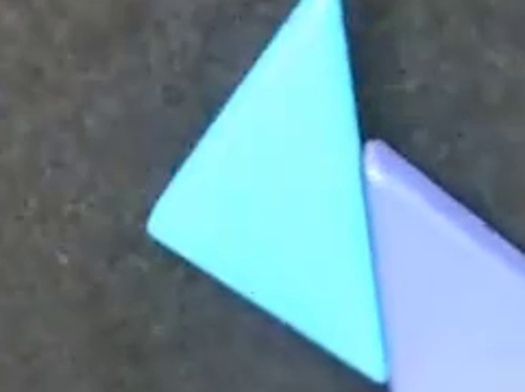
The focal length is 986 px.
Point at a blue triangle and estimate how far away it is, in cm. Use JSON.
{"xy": [273, 196], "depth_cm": 11.3}
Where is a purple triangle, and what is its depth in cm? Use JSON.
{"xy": [493, 364], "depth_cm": 12.4}
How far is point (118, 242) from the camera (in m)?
0.122
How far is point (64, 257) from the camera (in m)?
0.123
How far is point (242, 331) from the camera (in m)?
0.129
